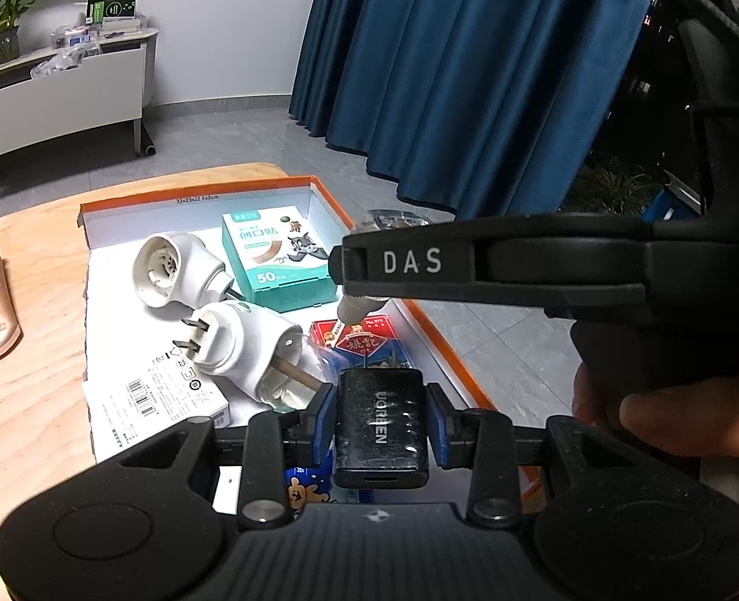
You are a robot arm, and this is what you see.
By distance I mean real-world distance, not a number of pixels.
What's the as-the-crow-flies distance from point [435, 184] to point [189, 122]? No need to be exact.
4 feet
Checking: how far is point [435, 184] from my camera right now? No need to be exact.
4 feet
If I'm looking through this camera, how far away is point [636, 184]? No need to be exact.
5 feet
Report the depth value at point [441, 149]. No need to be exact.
4 feet
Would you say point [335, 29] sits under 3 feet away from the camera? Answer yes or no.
No
